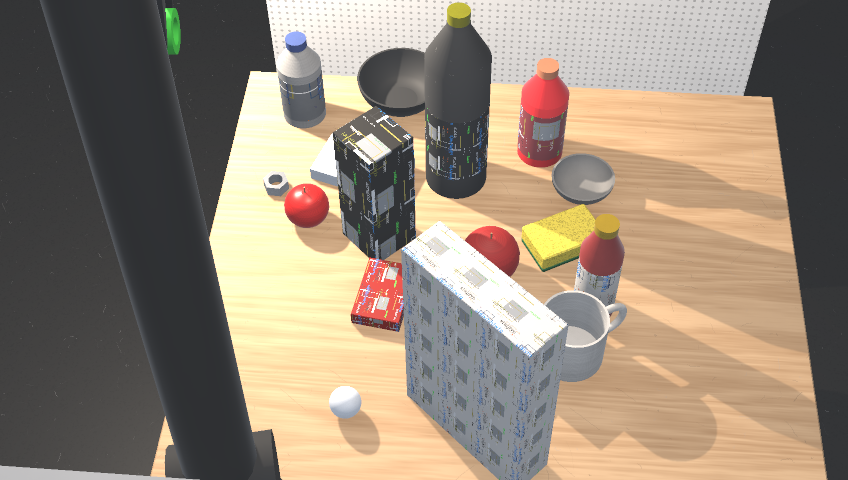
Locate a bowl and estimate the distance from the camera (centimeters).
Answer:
(394, 81), 182.0 centimeters

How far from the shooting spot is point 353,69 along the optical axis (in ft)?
6.877

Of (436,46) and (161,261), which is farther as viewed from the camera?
(436,46)

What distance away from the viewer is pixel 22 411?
2.382m

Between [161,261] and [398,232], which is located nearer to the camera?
[161,261]

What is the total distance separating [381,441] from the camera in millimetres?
1440

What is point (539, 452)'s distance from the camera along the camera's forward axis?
4.484 ft

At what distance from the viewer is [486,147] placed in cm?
163.8

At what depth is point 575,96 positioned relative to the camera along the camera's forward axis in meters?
1.805

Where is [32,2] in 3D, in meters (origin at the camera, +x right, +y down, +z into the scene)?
(-1.055, -0.640, 3.166)

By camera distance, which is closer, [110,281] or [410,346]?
[410,346]

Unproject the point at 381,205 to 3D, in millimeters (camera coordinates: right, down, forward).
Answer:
(-55, -45, 1522)

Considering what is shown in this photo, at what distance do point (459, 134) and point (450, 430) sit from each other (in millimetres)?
400

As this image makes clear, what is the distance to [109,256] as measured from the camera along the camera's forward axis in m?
2.627

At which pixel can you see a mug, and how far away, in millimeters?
(584, 331), 1532 millimeters

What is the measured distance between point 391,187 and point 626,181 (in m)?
0.383

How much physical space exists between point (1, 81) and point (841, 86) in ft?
6.939

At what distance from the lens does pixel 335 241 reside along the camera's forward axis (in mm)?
1634

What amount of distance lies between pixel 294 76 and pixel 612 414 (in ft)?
2.156
